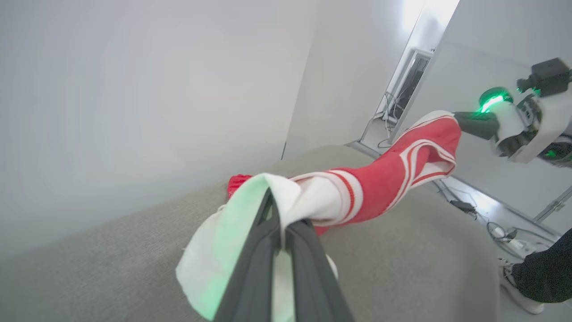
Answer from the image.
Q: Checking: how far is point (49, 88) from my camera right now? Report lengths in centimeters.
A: ~28 centimeters
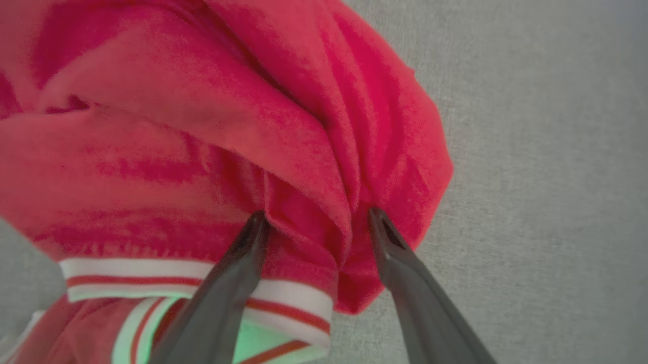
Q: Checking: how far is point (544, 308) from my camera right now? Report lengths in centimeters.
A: ~16 centimeters
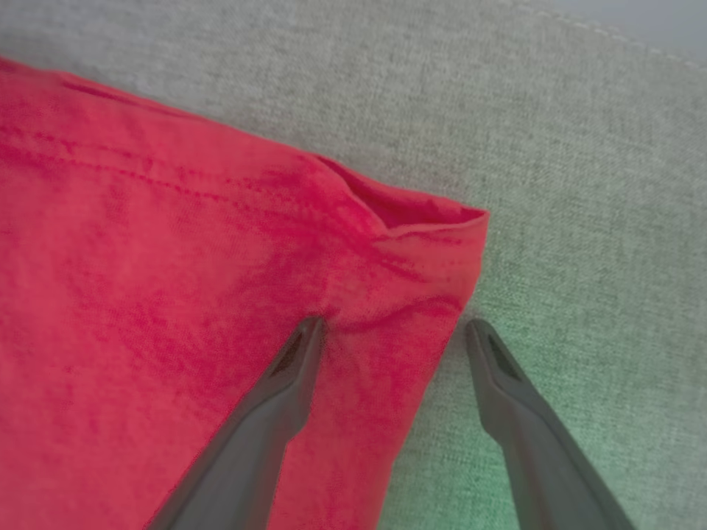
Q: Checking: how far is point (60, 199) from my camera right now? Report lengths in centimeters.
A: ~10 centimeters
